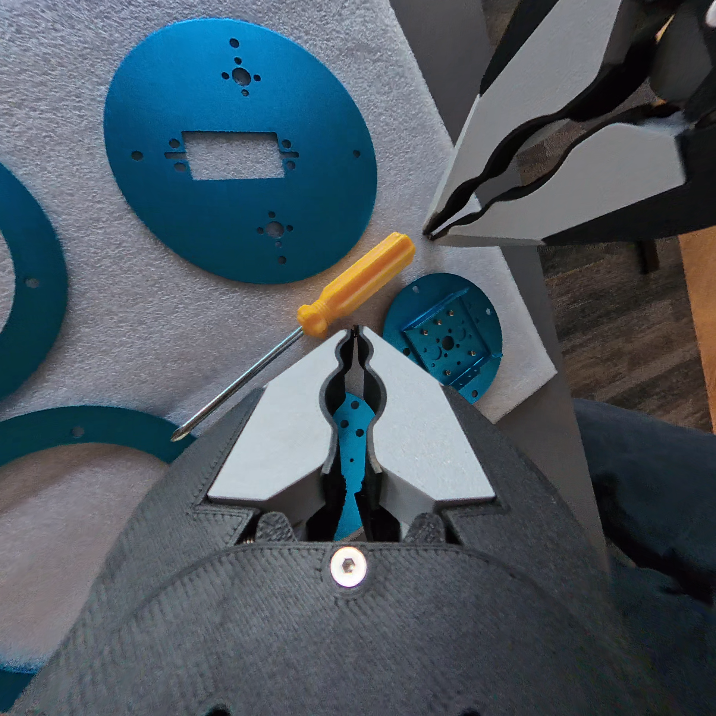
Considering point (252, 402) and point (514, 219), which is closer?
point (252, 402)

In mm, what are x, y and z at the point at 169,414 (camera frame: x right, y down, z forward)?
(-84, 25, 133)

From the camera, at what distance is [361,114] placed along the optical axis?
0.517 feet

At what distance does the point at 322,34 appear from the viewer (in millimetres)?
153

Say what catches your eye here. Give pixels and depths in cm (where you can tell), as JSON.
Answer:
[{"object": "yellow screwdriver", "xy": [351, 285], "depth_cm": 14.2}, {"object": "white foam sheet", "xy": [135, 329], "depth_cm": 12.9}, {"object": "blue ring", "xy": [88, 430]}, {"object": "rectangular cutout", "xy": [240, 151], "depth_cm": 14.1}]

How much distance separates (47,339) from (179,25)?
146mm

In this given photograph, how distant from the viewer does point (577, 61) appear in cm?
8.9

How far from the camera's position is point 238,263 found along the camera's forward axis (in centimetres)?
14.0

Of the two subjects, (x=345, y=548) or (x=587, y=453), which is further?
(x=587, y=453)

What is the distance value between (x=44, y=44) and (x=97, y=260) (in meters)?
0.085

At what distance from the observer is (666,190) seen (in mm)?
87

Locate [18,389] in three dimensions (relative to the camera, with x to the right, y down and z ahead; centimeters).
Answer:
(-13.3, 1.2, 11.7)

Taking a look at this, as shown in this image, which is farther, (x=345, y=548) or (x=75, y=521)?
(x=75, y=521)

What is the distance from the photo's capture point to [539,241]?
11.9cm

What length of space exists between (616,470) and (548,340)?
0.942 ft

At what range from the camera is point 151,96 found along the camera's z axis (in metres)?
0.128

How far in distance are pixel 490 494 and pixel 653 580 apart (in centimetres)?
37.1

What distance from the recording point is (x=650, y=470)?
34.6 cm
